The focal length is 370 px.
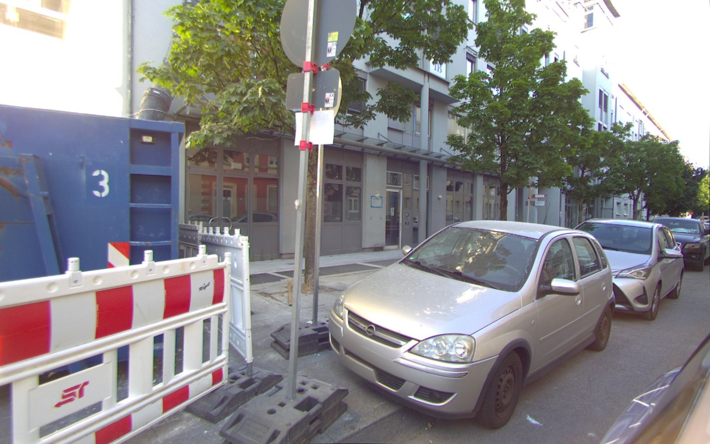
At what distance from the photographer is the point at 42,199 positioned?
2.57m

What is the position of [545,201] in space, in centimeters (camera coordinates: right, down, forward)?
(1485, -116, 2792)

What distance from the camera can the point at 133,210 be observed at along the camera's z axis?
3096 millimetres

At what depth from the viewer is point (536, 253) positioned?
3347mm

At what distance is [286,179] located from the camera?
10752 millimetres

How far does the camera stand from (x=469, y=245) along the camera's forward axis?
12.3ft

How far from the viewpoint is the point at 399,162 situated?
14.5 m

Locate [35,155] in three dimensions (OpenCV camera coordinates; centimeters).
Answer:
(-223, -42, 260)

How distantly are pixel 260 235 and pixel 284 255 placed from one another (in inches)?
37.2

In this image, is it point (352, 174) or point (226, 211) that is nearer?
point (226, 211)

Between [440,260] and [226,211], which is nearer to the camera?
[440,260]

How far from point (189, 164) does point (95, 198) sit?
660 cm

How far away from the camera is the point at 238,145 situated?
32.5 ft

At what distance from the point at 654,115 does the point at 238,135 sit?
205 ft

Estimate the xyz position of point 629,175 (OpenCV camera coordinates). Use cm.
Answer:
(1917, -278, 2516)

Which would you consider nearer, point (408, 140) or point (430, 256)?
point (430, 256)

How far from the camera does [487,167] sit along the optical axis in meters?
11.8

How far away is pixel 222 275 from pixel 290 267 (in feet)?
7.15

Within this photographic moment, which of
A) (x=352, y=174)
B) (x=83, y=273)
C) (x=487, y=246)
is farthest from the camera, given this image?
(x=352, y=174)

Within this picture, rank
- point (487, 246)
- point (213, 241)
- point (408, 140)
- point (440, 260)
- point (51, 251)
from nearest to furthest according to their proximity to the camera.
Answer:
point (51, 251), point (487, 246), point (440, 260), point (213, 241), point (408, 140)

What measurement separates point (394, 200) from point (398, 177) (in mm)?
3232

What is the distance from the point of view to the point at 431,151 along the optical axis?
13.7 meters

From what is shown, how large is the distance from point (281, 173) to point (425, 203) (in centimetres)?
603
